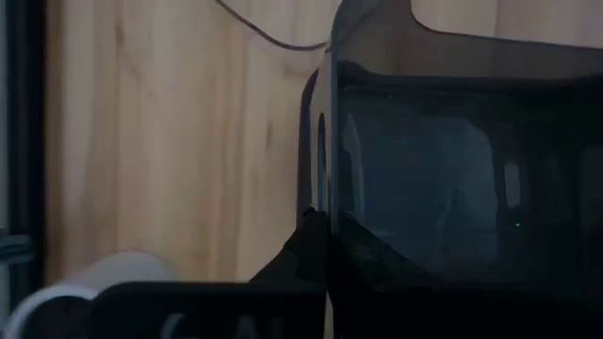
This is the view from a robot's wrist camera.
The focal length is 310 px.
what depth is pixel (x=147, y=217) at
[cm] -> 26.7 centimeters.
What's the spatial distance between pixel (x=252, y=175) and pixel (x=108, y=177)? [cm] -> 12.8 centimeters.
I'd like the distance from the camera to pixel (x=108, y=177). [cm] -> 26.6 centimeters.
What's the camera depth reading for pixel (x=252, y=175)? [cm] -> 26.3 centimeters.
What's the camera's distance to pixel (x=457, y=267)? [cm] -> 24.1 centimeters.
